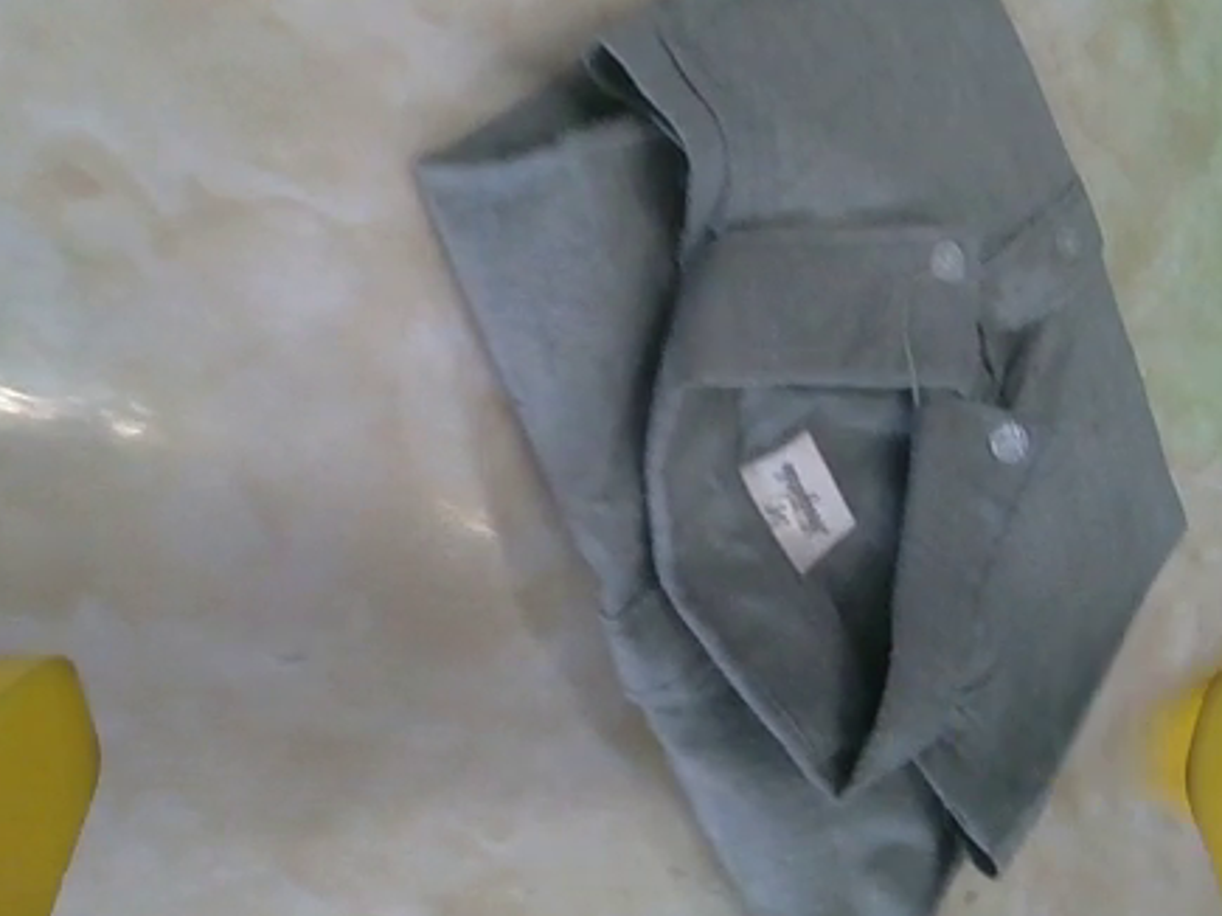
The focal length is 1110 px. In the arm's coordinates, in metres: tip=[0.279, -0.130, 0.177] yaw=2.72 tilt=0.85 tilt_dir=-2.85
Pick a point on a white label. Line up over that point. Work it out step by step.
White label: at (793, 487)
Where the gripper would land: (108, 522)
Gap right in the image ≈ 0.167 m
Gap up in the image ≈ 0.001 m
Image right, in the arm's axes = (cos(yaw), sin(yaw)) = (cos(2.72), sin(2.72)) = (-0.912, 0.409)
Image up, in the arm's axes = (-sin(yaw), cos(yaw)) = (-0.409, -0.912)
Move = gap right * image right + gap up * image up = 0.167 * (-0.912, 0.409) + 0.001 * (-0.409, -0.912) = (-0.153, 0.067) m
Target = tip + move = (0.279, -0.130) + (-0.153, 0.067) = (0.126, -0.063) m
Distance to move = sqrt((-0.153)^2 + 0.067^2) = 0.167 m
Lined up to begin with (within 0.02 m)? 0.167 >= 0.02, so no
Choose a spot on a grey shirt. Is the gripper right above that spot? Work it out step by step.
Grey shirt: at (779, 271)
Where the gripper would land: (108, 522)
Gap right in the image ≈ 0.143 m
Gap up in the image ≈ 0.057 m
Image right, in the arm's axes = (cos(yaw), sin(yaw)) = (cos(2.72), sin(2.72)) = (-0.912, 0.409)
Image up, in the arm's axes = (-sin(yaw), cos(yaw)) = (-0.409, -0.912)
Move = gap right * image right + gap up * image up = 0.143 * (-0.912, 0.409) + 0.057 * (-0.409, -0.912) = (-0.154, 0.007) m
Target = tip + move = (0.279, -0.130) + (-0.154, 0.007) = (0.125, -0.123) m
Distance to move = sqrt((-0.154)^2 + 0.007^2) = 0.154 m
Lined up (within 0.02 m)? 0.154 >= 0.02, so no
